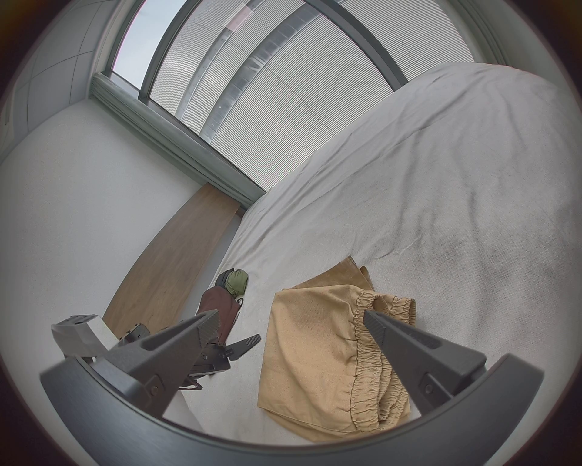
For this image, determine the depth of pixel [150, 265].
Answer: 755mm
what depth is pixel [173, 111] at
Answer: 1008mm
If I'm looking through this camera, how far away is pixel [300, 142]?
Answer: 1115mm
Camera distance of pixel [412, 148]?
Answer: 303mm
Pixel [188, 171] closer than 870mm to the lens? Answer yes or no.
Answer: no
